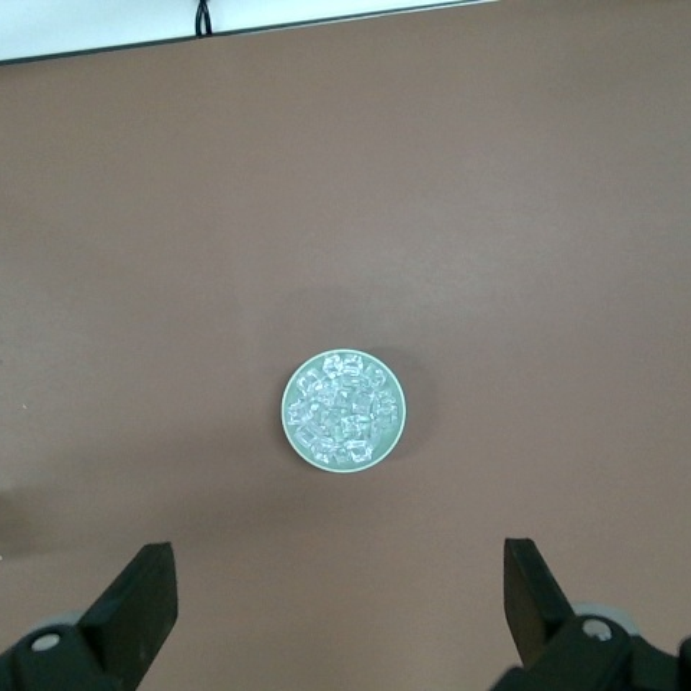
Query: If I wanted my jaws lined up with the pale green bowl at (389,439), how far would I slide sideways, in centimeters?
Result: In the left-right direction, the pale green bowl at (389,439) is displaced from the claw by 2.8 cm right.
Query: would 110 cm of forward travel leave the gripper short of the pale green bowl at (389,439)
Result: Nope.
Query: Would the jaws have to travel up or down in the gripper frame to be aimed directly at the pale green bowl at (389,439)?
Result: In the tool frame, the vertical direction toward the pale green bowl at (389,439) is down.
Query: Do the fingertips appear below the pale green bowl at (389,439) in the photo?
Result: Yep.
